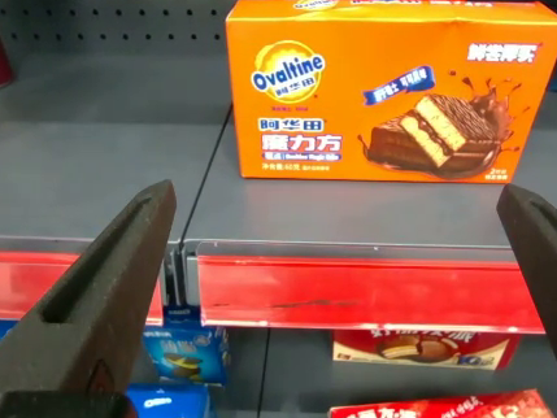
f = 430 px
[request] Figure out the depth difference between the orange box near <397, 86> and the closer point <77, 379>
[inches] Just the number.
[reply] 6.4
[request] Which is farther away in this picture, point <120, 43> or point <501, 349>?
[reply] point <501, 349>
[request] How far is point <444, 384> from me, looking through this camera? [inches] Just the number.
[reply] 22.9
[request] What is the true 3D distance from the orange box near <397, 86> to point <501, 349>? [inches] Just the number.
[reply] 19.7
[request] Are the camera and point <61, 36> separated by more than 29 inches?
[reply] No
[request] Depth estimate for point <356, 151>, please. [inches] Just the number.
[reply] 10.3
